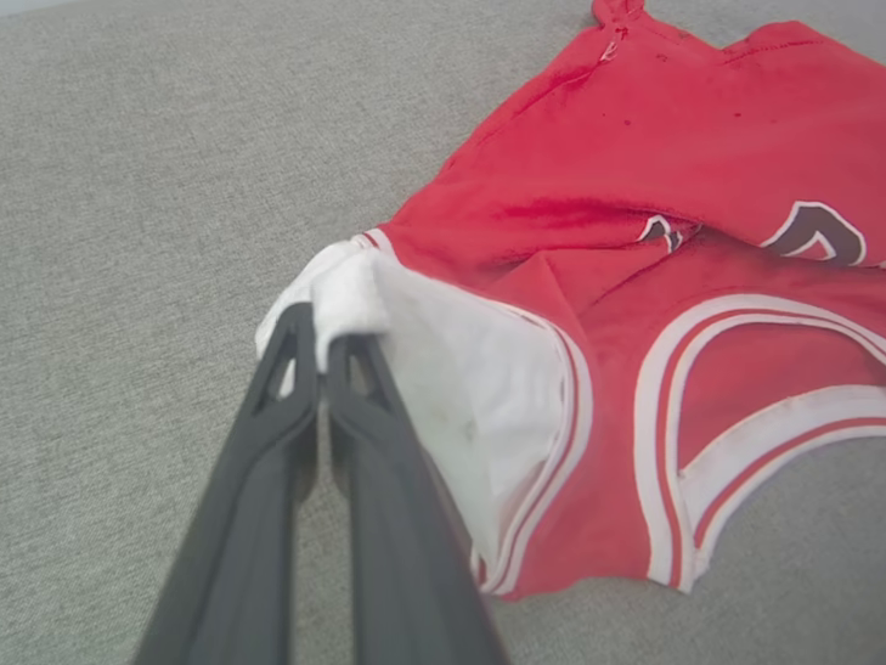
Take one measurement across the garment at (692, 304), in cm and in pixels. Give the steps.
Real size ≈ 20.8 cm
Edges: (505, 102), (823, 444)
Apparent size = sqrt((823 - 505)^2 + (444 - 102)^2) = 467 px
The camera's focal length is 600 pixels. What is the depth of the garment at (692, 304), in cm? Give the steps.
Depth = focal length * real size / apparent size = 600 * 20.8 / 467 = 26.7 cm
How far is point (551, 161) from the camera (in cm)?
29.2
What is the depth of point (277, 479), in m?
0.070
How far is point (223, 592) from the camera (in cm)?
5.8
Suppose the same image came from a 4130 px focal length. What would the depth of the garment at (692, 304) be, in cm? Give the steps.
Depth = focal length * real size / apparent size = 4130 * 20.8 / 467 = 183.9 cm
